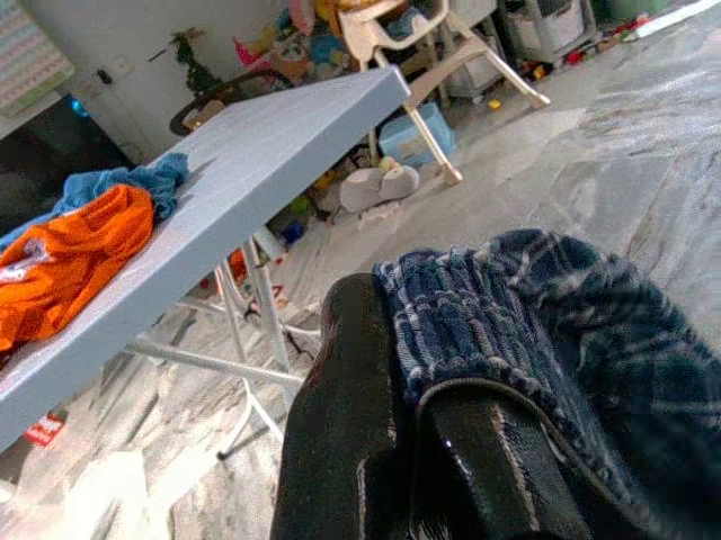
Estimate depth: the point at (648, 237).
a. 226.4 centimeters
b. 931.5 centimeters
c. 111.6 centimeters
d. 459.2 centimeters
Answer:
c
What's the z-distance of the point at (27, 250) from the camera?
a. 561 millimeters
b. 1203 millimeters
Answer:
a
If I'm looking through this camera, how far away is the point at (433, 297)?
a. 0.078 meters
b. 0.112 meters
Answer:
a
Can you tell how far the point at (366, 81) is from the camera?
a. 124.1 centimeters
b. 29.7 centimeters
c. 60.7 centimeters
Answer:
c
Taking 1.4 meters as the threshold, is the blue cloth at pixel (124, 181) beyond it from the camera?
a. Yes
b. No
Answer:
b
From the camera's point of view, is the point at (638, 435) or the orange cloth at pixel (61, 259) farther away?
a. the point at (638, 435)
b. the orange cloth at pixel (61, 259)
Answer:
b
